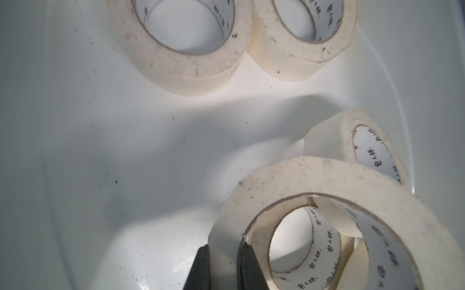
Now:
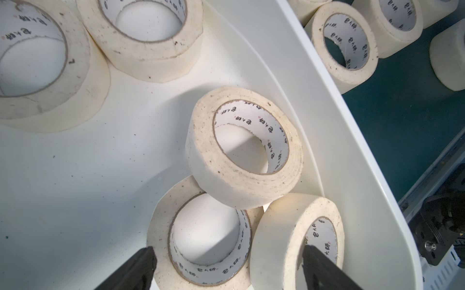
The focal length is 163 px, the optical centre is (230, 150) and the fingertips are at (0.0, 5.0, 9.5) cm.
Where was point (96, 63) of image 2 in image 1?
[247, 43]
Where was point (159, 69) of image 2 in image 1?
[295, 68]
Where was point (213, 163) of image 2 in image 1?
[359, 179]
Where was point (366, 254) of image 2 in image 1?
out of view
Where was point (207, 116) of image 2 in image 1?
[349, 134]
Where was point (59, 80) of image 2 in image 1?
[219, 50]
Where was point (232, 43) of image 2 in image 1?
[362, 65]
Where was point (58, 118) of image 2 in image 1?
[200, 85]
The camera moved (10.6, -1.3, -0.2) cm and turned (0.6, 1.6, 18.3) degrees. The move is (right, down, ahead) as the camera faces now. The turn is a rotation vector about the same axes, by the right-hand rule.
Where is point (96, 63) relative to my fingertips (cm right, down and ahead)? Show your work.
Same point in image 1: (247, 43)
Lens distortion: small
Corrected for the turn = (247, 43) rotated by (-0.6, -1.6, -18.3) degrees = (208, 46)
Disparity in x = 208 - 96 = 112 px
Pixels from centre = 208 - 230 = -22 px
Depth = (focal length * move right - pixels from centre * move ahead) / disparity = (163 * 10.6 - (-22) * (-0.2)) / 112 = (1727.8 - 4.4) / 112 = 1723.4 / 112 = 15.4 cm
Right of the camera ≈ -12.6 cm
Down from the camera ≈ -7.8 cm
From the fingertips = (right, down, depth) - fingertips = (-12.6, -7.8, 15.4) - (0.0, 5.0, 9.5) = (-12.6, -12.8, 5.9) cm
If I closed now, would that point be between the fingertips? no
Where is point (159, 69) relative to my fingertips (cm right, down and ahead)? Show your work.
Same point in image 1: (295, 68)
Lens distortion: small
Corrected for the turn = (295, 68) rotated by (-0.6, -1.6, -18.3) degrees = (261, 55)
Disparity in x = 261 - 159 = 102 px
Pixels from centre = 261 - 230 = 31 px
Depth = (focal length * move right - pixels from centre * move ahead) / disparity = (163 * 10.6 - 31 * (-0.2)) / 102 = (1727.8 - (-6.2)) / 102 = 1734 / 102 = 17.0 cm
Right of the camera ≈ -7.5 cm
Down from the camera ≈ -8.1 cm
From the fingertips = (right, down, depth) - fingertips = (-7.5, -8.1, 17.0) - (0.0, 5.0, 9.5) = (-7.5, -13.1, 7.5) cm
If I closed now, would that point be between the fingertips? no
